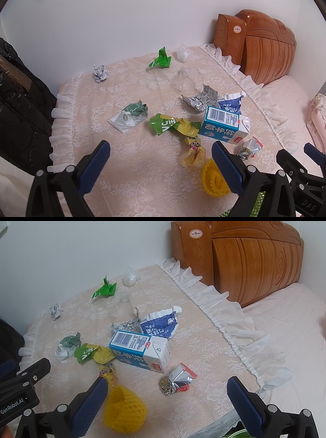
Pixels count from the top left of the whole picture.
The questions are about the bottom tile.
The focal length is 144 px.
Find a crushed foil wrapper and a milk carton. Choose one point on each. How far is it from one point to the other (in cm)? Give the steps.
Crushed foil wrapper: pixel (177, 380), depth: about 23.1 cm
Milk carton: pixel (139, 352), depth: about 23.4 cm
Offset in the image plane: about 7.7 cm
Depth offset = 23.4 - 23.1 = 0.3 cm
Total distance = sqrt(offset in the image plane^2 + depth offset^2) = sqrt(7.7^2 + 0.3^2) = 7.7 cm
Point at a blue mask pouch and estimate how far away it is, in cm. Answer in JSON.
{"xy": [159, 325], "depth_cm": 29.5}
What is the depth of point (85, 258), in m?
0.413
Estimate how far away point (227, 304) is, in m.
0.359
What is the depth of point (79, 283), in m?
0.473
